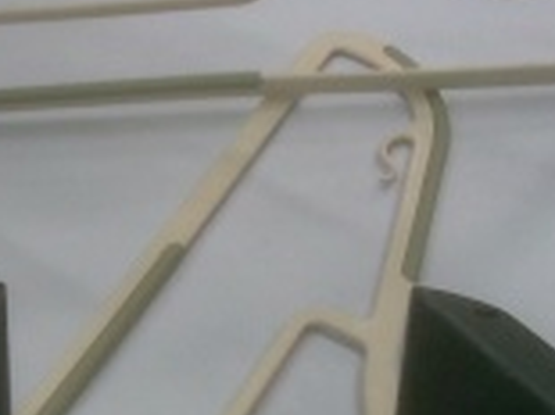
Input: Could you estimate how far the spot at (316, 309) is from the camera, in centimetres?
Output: 25.8 centimetres
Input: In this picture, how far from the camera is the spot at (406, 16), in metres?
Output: 0.364 metres
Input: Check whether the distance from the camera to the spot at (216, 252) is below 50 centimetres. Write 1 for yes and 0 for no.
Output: 1
